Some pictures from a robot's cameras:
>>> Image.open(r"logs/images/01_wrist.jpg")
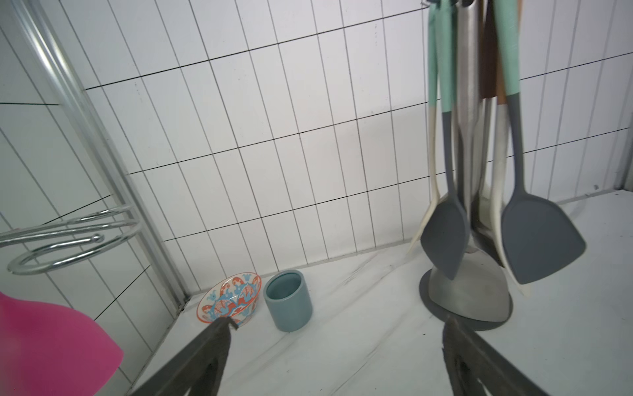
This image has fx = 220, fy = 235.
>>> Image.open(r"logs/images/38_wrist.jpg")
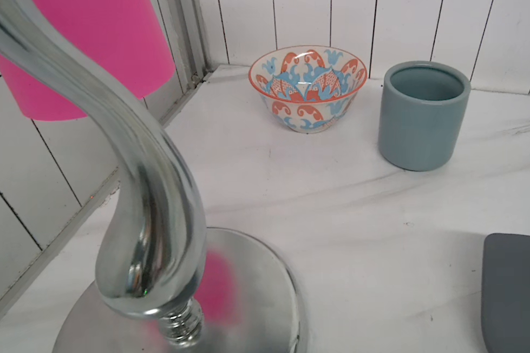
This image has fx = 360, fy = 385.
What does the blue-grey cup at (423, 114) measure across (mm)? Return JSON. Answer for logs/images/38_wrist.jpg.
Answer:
{"result_mm": 68}
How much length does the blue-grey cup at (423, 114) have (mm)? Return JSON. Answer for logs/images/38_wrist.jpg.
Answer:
{"result_mm": 96}
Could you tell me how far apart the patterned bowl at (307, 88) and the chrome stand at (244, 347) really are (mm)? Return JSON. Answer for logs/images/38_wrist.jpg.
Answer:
{"result_mm": 279}
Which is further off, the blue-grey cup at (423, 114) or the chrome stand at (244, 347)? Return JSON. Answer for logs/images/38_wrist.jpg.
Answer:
{"result": "blue-grey cup"}
